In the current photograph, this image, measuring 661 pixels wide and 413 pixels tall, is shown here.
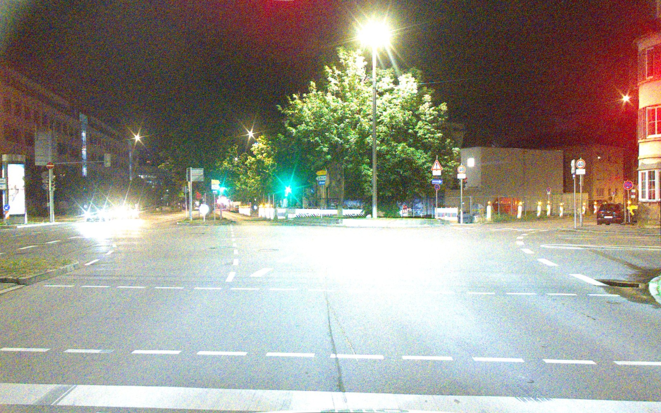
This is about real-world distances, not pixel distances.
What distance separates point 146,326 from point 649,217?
96.8 ft

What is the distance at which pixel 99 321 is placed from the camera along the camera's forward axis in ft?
23.6

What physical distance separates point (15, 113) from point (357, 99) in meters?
55.5

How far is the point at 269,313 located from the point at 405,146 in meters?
36.3

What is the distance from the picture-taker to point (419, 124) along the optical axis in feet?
143

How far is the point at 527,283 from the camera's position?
10.8 m

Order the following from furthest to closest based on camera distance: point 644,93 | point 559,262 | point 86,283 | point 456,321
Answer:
1. point 644,93
2. point 559,262
3. point 86,283
4. point 456,321

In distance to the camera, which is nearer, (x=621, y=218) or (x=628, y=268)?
(x=628, y=268)

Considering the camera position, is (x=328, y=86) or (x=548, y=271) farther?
(x=328, y=86)

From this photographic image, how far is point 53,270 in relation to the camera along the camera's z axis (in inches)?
455

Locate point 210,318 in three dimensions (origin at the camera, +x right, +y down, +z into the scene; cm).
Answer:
(-169, 148, 748)

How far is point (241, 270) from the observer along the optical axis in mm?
12782

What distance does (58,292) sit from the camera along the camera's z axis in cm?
957

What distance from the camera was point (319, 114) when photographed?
134 feet

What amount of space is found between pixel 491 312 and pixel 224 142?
5643 cm

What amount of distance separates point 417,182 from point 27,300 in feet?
119

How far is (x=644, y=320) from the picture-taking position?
7377mm

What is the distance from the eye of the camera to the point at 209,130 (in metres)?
57.7

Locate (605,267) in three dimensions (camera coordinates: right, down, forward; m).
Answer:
(6.33, 1.44, 13.04)

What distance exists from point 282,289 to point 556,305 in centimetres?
456

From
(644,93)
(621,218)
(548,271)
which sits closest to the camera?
(548,271)

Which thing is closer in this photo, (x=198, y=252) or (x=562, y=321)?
(x=562, y=321)

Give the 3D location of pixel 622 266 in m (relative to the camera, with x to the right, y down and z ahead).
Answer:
(6.82, 1.43, 13.23)
